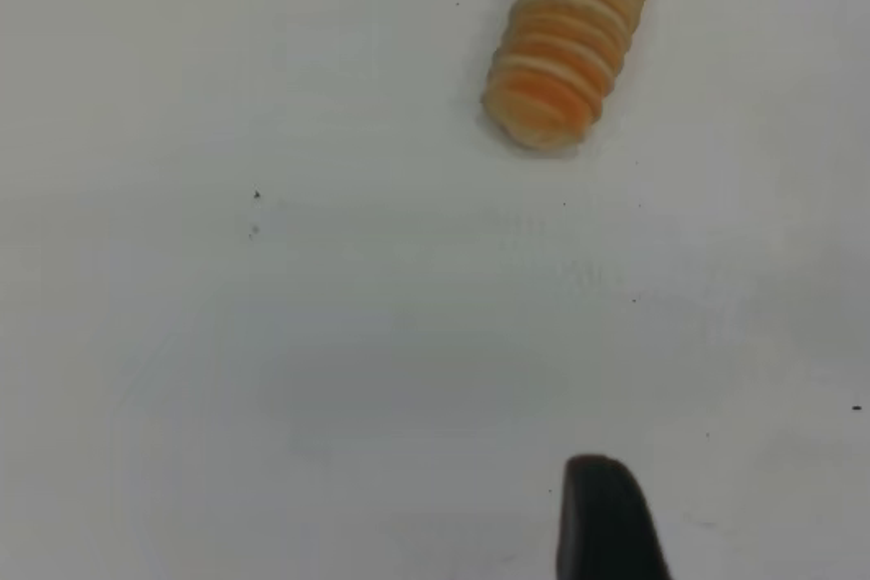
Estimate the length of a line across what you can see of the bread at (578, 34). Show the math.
Real span: about 6.2 cm
Opposite edges: (511, 10), (625, 52)
Span in pixels = sqrt((625 - 511)^2 + (52 - 10)^2) = 121 px
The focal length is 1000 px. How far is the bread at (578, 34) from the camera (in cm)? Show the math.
Depth = focal length * real span / span in pixels = 1000 * 6.2 / 121 = 51.2 cm
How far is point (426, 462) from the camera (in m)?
0.436
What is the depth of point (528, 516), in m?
0.425
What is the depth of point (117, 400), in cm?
45.0
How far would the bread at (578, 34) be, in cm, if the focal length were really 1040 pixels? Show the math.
Depth = focal length * real span / span in pixels = 1040 * 6.2 / 121 = 53.3 cm
